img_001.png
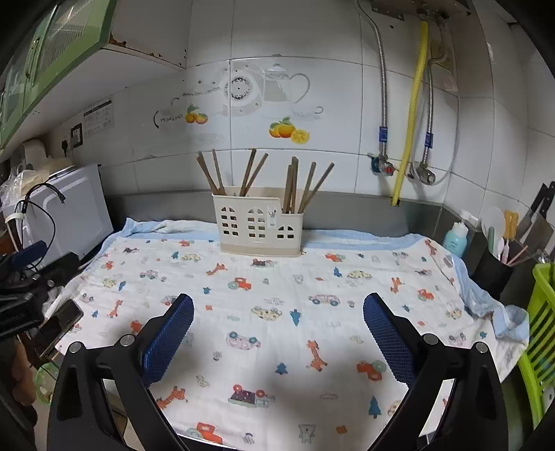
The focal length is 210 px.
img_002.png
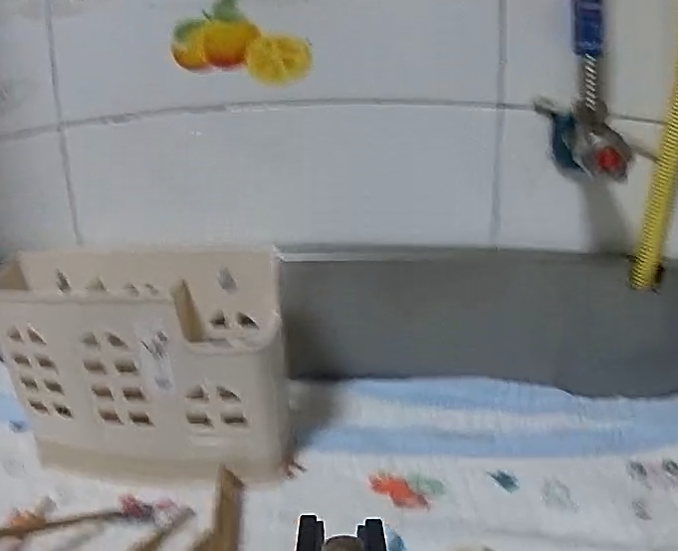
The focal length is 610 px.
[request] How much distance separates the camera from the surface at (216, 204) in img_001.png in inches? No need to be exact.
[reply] 17 inches, roughly.
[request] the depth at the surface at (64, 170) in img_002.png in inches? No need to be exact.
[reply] 18 inches from the camera.
